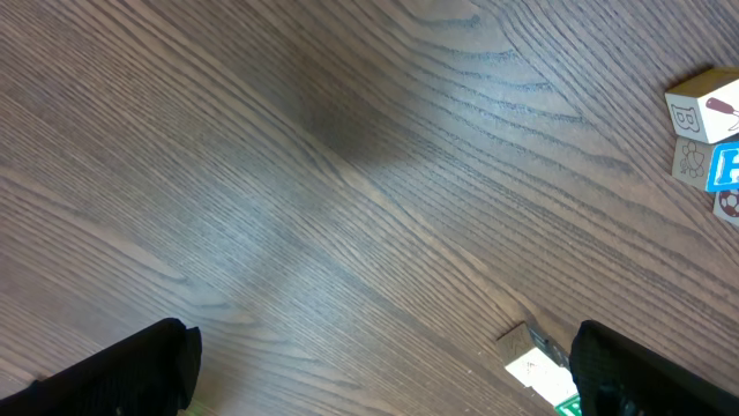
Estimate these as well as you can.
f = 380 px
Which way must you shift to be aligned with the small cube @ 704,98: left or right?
right
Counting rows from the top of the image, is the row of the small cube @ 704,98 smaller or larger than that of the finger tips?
smaller
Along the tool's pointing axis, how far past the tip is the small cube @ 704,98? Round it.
14 centimeters
